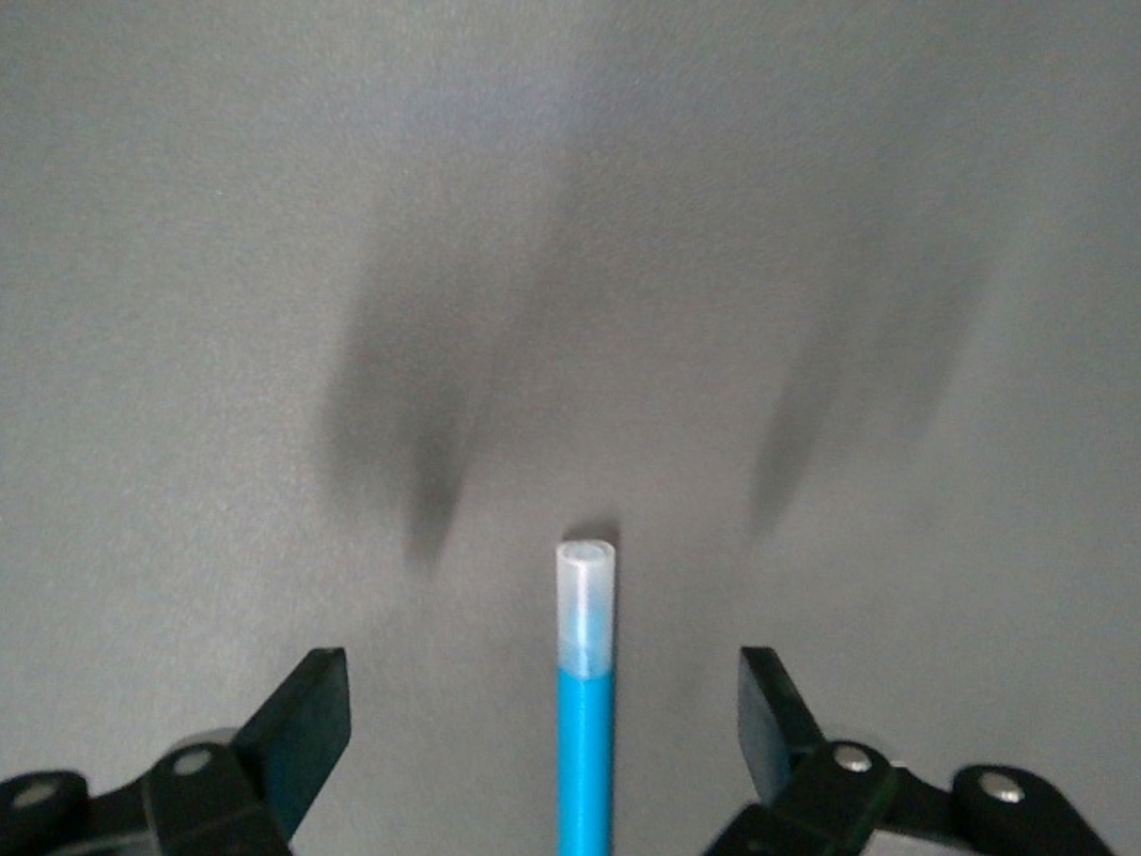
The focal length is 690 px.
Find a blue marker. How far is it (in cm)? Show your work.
Pixel: (583, 560)
Edges: (558, 698), (612, 698)
Span in pixels = 612 - 558 = 54 px
Actual span ~ 1.5 cm
Depth = focal length * actual span / span in pixels = 690 * 1.5 / 54 = 19.2 cm
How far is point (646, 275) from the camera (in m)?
0.17
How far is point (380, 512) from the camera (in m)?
0.18
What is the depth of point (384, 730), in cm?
19.8
